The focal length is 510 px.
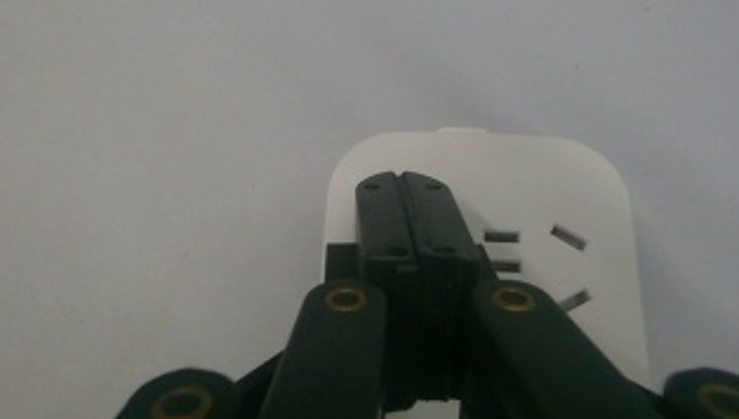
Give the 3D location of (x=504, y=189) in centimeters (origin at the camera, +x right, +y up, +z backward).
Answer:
(3.0, 0.5, -11.5)

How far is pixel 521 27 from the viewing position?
164 millimetres

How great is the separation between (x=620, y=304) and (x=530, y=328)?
2.08 inches

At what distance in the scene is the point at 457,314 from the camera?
0.245 ft

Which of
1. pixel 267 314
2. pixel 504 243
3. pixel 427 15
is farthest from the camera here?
pixel 427 15

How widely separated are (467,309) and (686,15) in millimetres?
149

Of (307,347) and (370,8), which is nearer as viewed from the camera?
(307,347)

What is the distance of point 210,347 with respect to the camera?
0.14m

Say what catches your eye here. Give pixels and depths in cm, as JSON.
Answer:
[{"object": "white power strip", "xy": [575, 187], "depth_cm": 11.5}]

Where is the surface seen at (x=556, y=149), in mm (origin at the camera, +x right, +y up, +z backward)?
(42, 14, -117)

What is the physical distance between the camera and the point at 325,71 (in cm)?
16.0

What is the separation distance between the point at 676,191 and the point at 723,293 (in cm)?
2.9

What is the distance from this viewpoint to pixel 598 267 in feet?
0.36

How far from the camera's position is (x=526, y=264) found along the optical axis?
4.35 inches

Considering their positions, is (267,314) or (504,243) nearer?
(504,243)

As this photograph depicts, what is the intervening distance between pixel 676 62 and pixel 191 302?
163 millimetres

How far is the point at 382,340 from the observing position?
62 millimetres

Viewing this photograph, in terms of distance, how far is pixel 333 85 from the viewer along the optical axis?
0.519 ft
